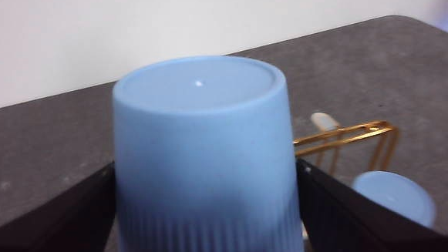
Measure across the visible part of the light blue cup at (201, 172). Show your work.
Physical span ≈ 5.7 cm
Endpoints: (116, 176), (294, 169)
Span in the image = √((294 - 116)² + (176 - 169)²) = 178 px
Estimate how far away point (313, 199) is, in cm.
11.2
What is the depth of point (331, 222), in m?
0.101
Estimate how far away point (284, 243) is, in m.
0.108
